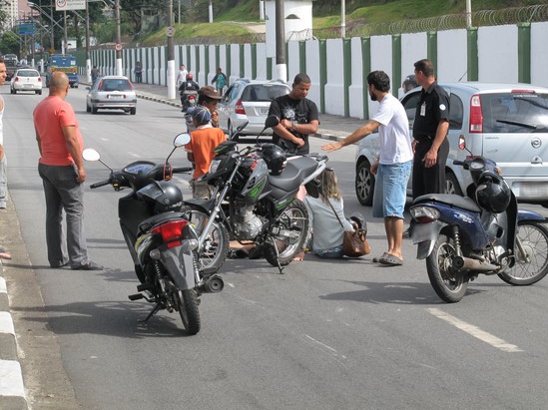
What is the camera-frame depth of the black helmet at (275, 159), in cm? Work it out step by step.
Edge pixels: (264, 144), (279, 174)
Actual size parallel to the image plane ≈ 30.7 cm
Size in the image = √((279 − 264)² + (174 − 144)²) = 34 px
Focal length ≈ 1140 px
Distance = focal length × actual size ÷ size in the image = 1140 × 30.7 ÷ 34 = 1029.4 cm
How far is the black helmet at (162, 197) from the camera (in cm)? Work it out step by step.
Edge pixels: (136, 195), (182, 195)
Actual size parallel to the image plane ≈ 34.4 cm
Size in the image = 182 − 136 = 46 px
Distance = focal length × actual size ÷ size in the image = 1140 × 34.4 ÷ 46 = 852.5 cm
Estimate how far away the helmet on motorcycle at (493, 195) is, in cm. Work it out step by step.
Edge pixels: (475, 197), (511, 197)
Actual size parallel to the image plane ≈ 29.3 cm
Size in the image = 511 − 475 = 36 px
Distance = focal length × actual size ÷ size in the image = 1140 × 29.3 ÷ 36 = 927.8 cm
